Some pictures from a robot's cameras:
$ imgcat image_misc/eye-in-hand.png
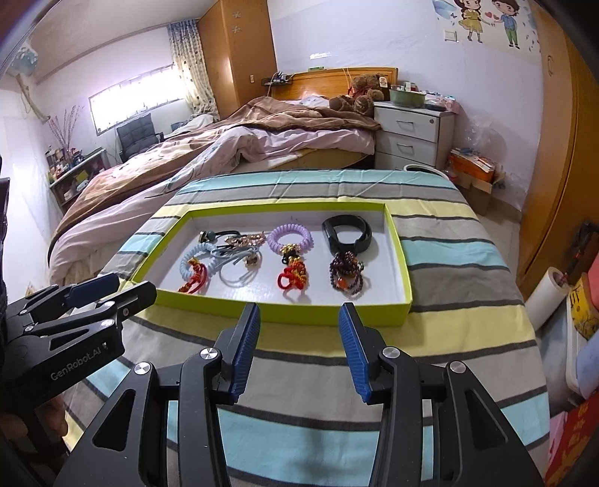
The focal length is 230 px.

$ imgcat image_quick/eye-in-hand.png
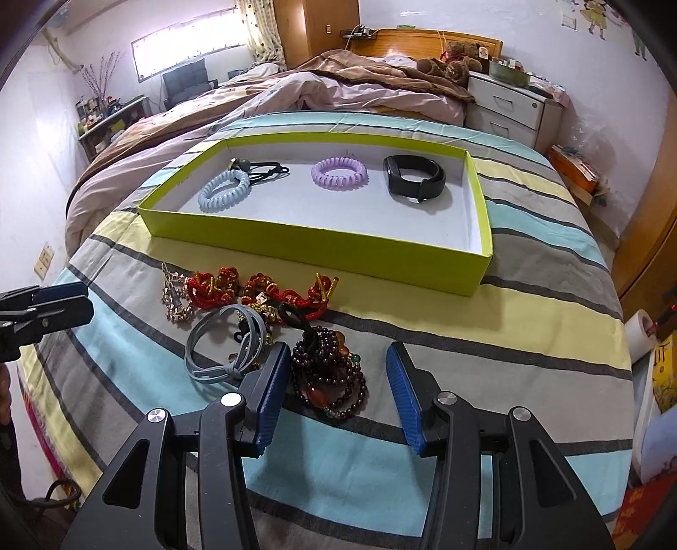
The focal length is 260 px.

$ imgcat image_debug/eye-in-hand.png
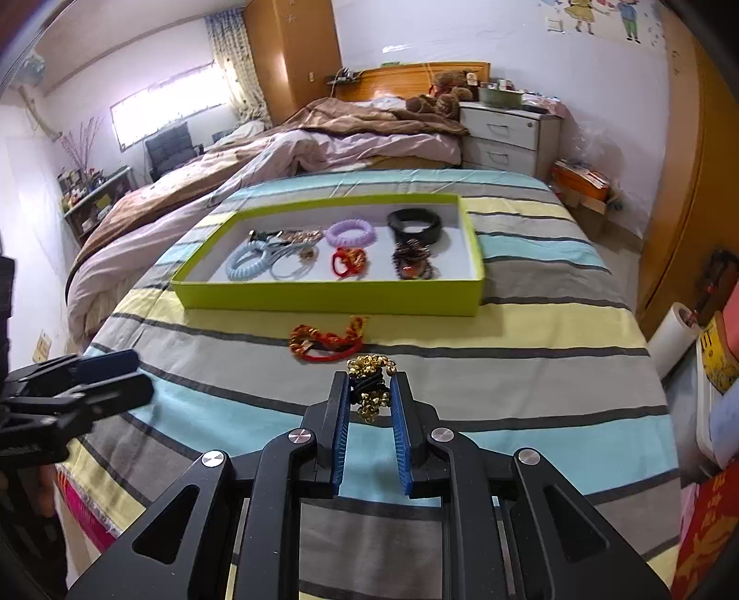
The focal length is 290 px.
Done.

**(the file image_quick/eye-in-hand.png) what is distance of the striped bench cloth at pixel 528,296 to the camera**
13.7 cm

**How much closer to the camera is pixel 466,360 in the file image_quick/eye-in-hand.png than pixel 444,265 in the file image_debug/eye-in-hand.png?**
12.7 cm

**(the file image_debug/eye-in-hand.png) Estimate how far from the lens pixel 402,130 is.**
104.6 cm

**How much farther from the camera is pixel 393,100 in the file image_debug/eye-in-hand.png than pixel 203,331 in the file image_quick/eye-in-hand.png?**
138.0 cm

